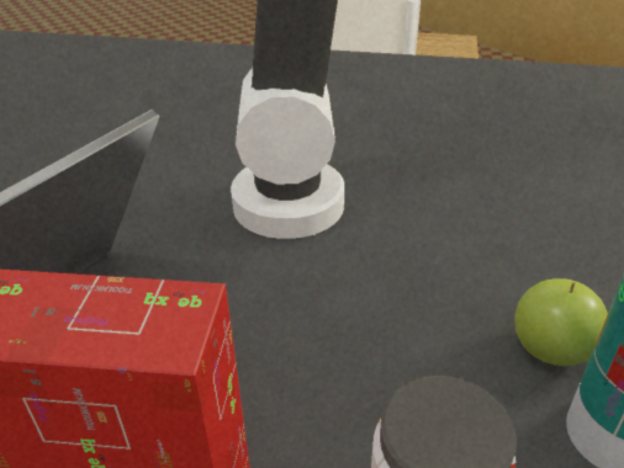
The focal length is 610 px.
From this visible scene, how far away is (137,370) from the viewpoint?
0.882ft

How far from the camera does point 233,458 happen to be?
0.360 meters

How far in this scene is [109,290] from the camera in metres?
0.310

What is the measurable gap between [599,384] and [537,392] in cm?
8.8

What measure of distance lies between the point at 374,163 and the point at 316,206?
0.171m

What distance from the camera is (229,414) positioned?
0.343 meters

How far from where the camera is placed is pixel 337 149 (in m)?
0.828

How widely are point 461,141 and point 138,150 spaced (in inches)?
19.13

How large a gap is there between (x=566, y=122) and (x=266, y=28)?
51.9cm

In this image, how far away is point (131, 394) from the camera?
280mm

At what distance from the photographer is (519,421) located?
479 millimetres

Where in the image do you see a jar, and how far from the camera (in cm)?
(439, 464), 28.5 cm

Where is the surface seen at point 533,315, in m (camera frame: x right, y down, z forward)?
(0.182, 0.067, 0.499)

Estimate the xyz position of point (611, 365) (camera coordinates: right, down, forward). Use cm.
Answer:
(20.0, 8.8, 40.4)

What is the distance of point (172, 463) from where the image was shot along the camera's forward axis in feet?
1.022
